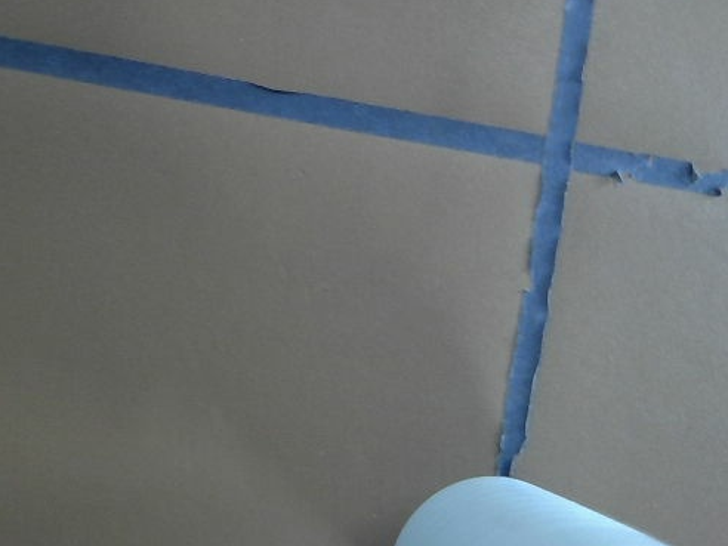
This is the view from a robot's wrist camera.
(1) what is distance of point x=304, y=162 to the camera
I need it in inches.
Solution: 8.8 inches.
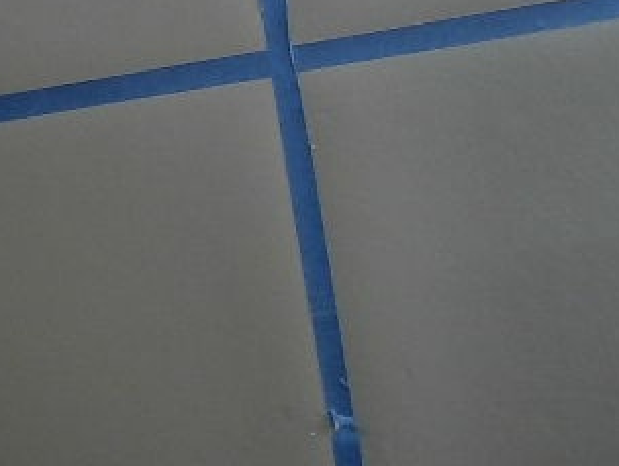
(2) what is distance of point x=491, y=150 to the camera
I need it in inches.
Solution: 13.7 inches.
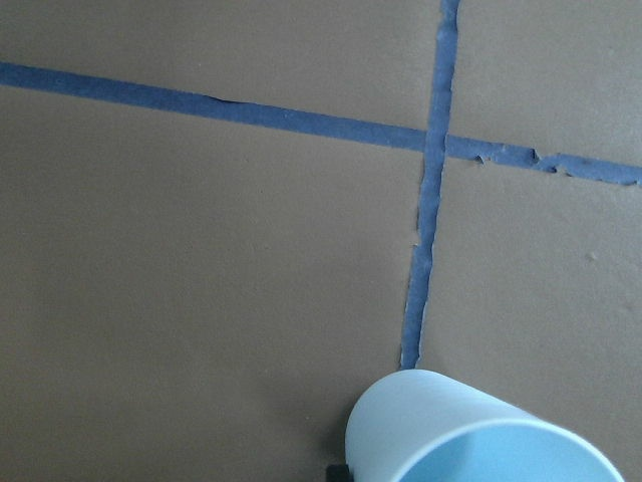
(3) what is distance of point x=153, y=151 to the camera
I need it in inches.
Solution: 7.9 inches.
